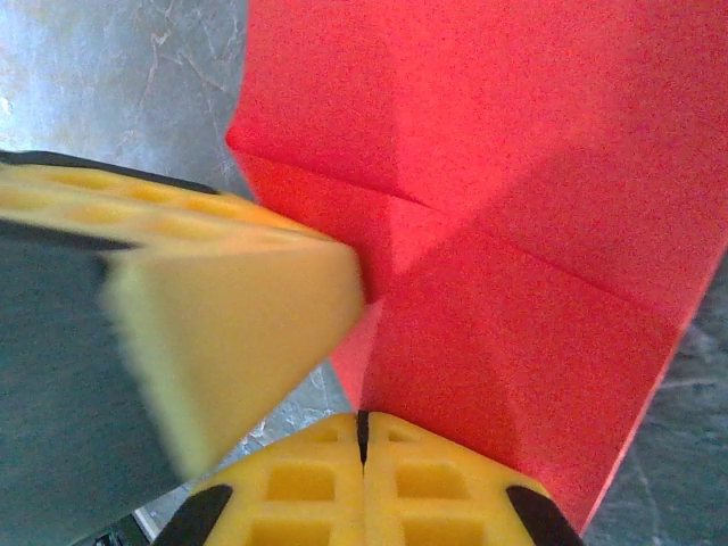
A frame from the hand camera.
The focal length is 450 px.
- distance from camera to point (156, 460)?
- 0.062 metres
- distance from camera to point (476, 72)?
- 0.062 metres
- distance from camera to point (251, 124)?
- 0.104 metres
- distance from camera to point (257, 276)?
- 0.064 metres
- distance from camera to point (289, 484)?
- 0.072 metres
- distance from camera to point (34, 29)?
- 0.235 metres
